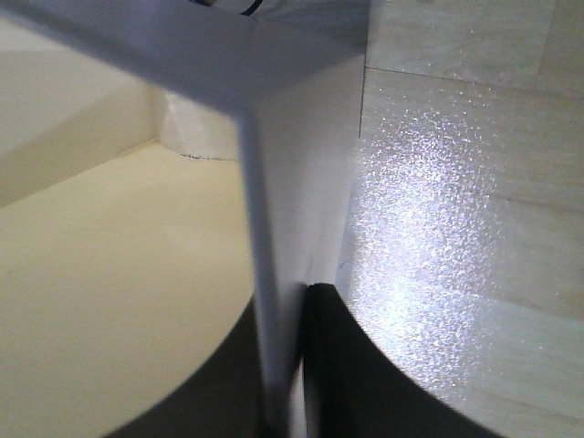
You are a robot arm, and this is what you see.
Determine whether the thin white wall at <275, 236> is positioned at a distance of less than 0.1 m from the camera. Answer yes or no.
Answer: yes
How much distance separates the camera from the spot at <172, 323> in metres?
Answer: 0.278 m
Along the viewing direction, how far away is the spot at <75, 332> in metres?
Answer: 0.260 m
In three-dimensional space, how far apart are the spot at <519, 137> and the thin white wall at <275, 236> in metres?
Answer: 0.561 m
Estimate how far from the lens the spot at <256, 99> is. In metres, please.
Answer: 0.061 m
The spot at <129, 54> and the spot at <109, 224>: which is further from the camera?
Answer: the spot at <109, 224>
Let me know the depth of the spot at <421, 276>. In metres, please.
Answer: 0.609 m
